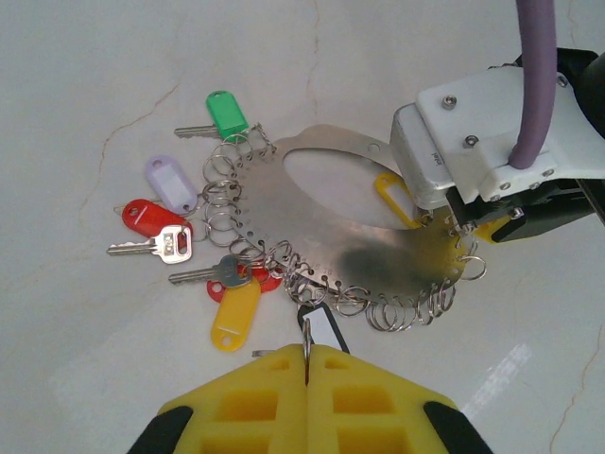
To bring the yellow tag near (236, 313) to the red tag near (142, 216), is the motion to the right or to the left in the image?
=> left
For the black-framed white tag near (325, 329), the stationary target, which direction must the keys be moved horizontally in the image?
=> right
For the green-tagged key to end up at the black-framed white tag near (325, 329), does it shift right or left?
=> right
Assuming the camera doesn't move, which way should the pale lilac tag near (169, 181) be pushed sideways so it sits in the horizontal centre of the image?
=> right
